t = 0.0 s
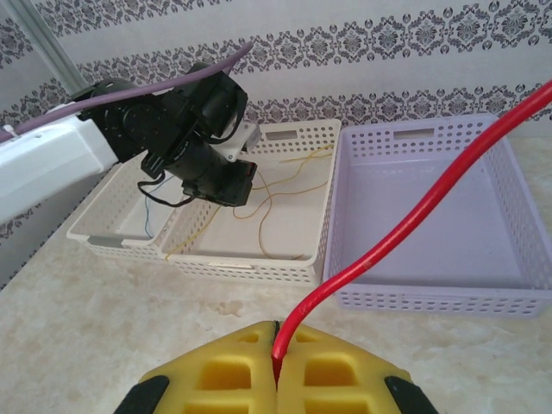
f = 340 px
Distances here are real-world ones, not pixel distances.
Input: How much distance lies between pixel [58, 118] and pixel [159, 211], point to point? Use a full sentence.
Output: Going straight from pixel [58, 118] to pixel [159, 211] covers 43.3 cm.
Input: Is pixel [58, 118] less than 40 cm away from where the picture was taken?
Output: yes
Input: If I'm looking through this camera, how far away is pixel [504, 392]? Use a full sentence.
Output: The z-distance from the camera to pixel [504, 392] is 36.3 cm.
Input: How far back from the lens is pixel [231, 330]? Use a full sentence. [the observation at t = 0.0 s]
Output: Along the camera's viewing axis, pixel [231, 330] is 49.6 cm out.
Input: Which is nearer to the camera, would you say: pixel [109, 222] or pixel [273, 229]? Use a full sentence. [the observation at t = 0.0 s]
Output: When pixel [109, 222] and pixel [273, 229] are compared by distance to the camera, the closer is pixel [273, 229].
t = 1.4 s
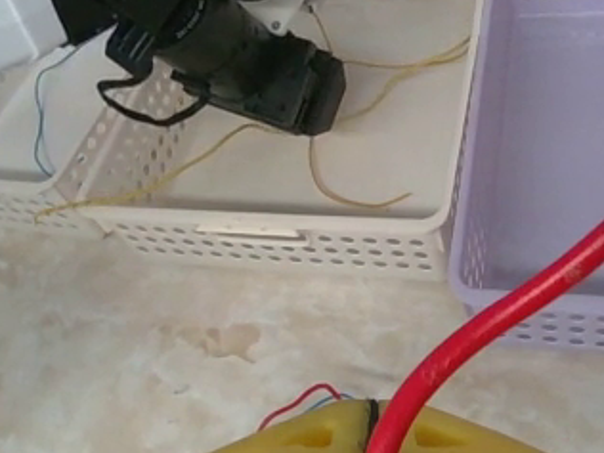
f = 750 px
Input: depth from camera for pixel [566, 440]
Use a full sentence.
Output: From the look of it, pixel [566, 440] is 41.8 cm from the camera.
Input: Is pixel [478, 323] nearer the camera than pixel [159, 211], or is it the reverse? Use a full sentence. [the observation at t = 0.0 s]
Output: In the comparison between pixel [478, 323] and pixel [159, 211], the closer to the camera is pixel [478, 323].
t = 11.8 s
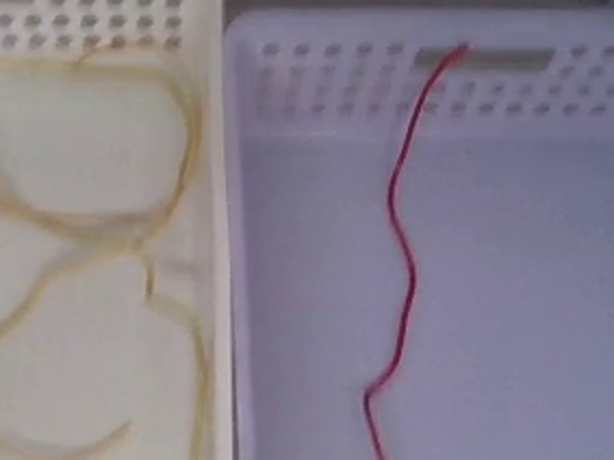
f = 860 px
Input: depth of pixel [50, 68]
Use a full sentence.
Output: The camera is separated from pixel [50, 68] by 46.3 cm.
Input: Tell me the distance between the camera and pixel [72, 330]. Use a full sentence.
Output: From the viewpoint of this photo, pixel [72, 330] is 40.1 cm away.
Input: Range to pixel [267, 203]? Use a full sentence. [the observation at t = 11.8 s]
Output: Pixel [267, 203] appears at a camera distance of 44.7 cm.
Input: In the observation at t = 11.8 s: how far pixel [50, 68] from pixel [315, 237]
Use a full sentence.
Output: Going straight from pixel [50, 68] to pixel [315, 237] covers 17.4 cm.
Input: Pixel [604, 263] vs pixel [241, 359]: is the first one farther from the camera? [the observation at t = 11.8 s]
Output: yes
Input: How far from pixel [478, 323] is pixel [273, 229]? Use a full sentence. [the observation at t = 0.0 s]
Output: The estimated distance from pixel [478, 323] to pixel [273, 229] is 33.5 cm.
